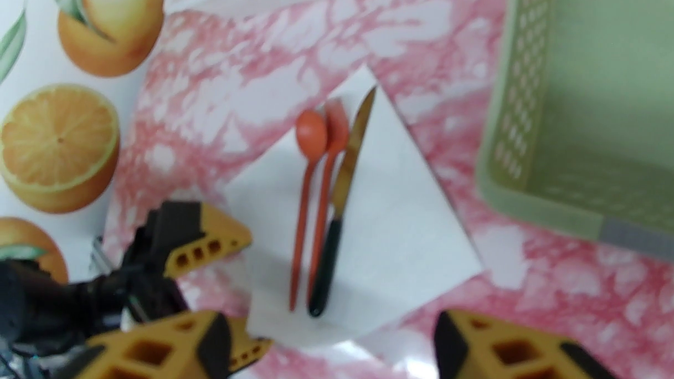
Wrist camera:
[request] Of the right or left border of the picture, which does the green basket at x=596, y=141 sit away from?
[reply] Left
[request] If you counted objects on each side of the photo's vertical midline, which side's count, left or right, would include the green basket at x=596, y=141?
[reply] Right
